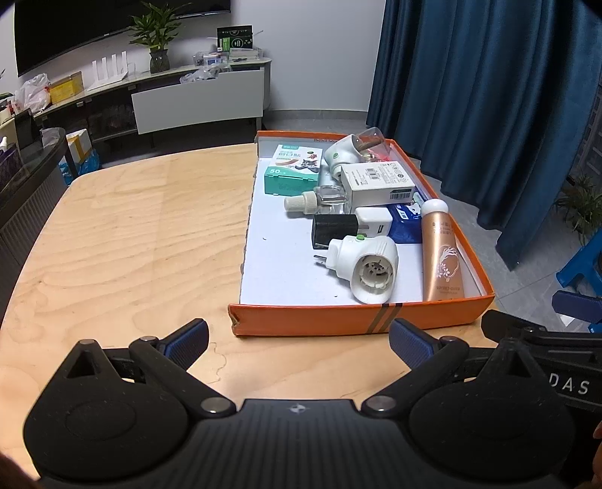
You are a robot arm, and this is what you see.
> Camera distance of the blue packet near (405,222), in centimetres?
About 30.0 cm
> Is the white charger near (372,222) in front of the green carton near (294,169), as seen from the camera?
Yes
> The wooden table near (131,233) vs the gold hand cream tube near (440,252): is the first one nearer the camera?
No
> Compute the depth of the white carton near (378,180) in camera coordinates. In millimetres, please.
About 306 mm
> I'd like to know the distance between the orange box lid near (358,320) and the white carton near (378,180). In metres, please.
About 0.172 m
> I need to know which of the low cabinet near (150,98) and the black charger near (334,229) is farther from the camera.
The low cabinet
